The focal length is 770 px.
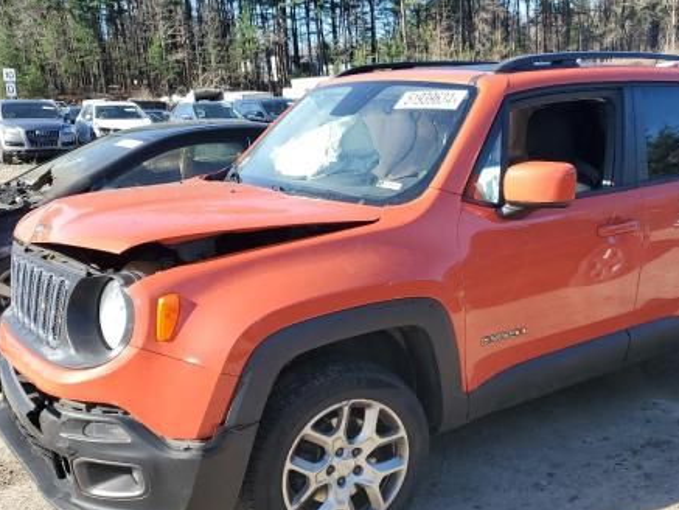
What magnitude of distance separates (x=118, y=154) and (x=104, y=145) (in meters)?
0.46

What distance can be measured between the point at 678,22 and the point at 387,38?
26.6 meters

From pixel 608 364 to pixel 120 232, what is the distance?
2.37 meters

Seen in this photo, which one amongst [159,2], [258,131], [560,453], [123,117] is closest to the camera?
[560,453]

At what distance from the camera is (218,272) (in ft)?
8.57

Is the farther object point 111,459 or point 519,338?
point 519,338

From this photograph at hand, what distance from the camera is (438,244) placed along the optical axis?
302 centimetres

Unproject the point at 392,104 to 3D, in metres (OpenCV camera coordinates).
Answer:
(0.25, -0.70, 3.64)

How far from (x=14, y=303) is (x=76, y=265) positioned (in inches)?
26.9

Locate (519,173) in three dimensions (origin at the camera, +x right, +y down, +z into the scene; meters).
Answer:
(0.72, -0.33, 3.08)

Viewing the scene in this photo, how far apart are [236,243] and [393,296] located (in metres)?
0.60

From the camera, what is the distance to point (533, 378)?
3388mm

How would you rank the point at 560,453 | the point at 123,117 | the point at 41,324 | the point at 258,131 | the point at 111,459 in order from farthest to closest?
the point at 123,117 > the point at 258,131 > the point at 560,453 > the point at 41,324 > the point at 111,459

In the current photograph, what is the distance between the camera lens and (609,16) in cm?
6566

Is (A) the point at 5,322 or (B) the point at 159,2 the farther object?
(B) the point at 159,2

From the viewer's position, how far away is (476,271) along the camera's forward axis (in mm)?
3104

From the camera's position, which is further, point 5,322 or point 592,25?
point 592,25

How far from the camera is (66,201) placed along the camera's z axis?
3.35m

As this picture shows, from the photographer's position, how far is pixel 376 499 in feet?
9.86

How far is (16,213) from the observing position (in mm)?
6008

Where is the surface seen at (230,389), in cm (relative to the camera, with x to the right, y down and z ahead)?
(-36, 44, 256)

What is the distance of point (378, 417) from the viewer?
297 cm

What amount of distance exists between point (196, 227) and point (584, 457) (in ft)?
7.43
